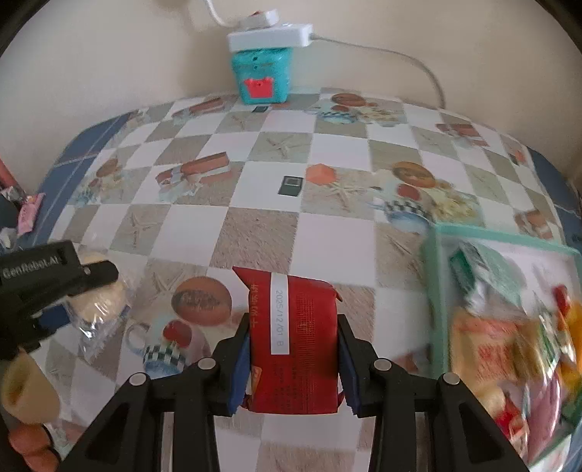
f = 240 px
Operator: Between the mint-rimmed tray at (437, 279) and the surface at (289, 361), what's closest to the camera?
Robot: surface at (289, 361)
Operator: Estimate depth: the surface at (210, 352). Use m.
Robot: 0.149
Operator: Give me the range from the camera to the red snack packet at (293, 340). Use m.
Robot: 0.096
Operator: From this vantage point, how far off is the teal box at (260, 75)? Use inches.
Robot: 10.9
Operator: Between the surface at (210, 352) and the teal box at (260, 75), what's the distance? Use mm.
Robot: 336
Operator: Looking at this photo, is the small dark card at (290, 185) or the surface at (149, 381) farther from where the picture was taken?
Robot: small dark card at (290, 185)
